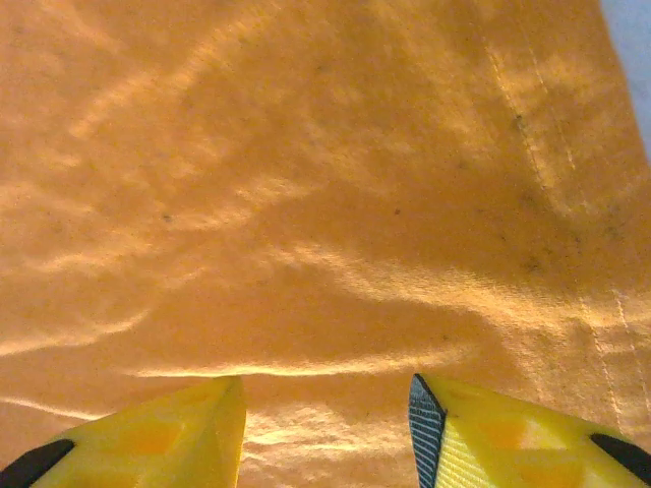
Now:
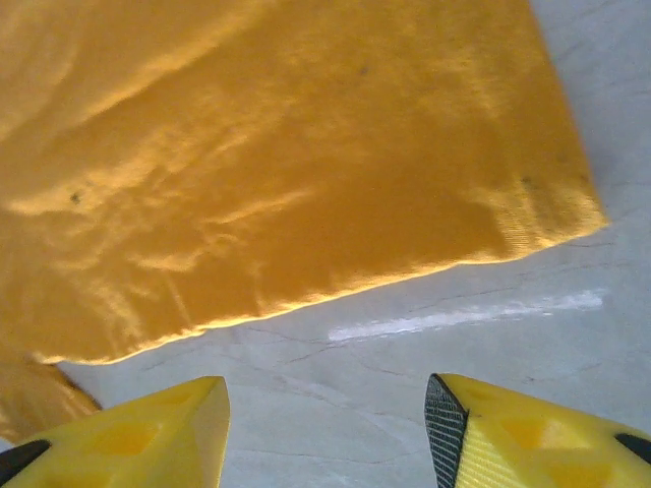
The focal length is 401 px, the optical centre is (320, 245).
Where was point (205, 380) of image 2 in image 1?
on the gripper
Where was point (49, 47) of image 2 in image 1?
[94, 306]
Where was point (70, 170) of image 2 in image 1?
[111, 402]
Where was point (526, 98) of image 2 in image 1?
out of view
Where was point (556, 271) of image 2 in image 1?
out of view
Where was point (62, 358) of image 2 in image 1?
out of view
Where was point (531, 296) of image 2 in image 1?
out of view
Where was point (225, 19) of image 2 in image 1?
[330, 365]
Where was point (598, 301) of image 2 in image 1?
out of view
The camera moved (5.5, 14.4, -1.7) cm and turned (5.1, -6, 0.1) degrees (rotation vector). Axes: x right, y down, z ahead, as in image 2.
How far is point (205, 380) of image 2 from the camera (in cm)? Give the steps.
Match in image 1: it moves with the camera, so can't triangulate
Estimated depth ~ 8.6 cm
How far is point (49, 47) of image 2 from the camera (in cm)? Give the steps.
Match in image 1: (94, 306)
Lens distortion: small
With the camera's turn undone = (94, 306) rotated by (-5.1, 6, -0.1) degrees = (143, 339)
Parallax in y = 339 - 47 = 292 px
Pixels from centre = 339 - 245 = 94 px
Depth = (focal length * move down - pixels from centre * move ahead) / parallax = (401 * 14.4 - 94 * (-1.7)) / 292 = (5774.4 - (-159.8)) / 292 = 5934.2 / 292 = 20.3 cm
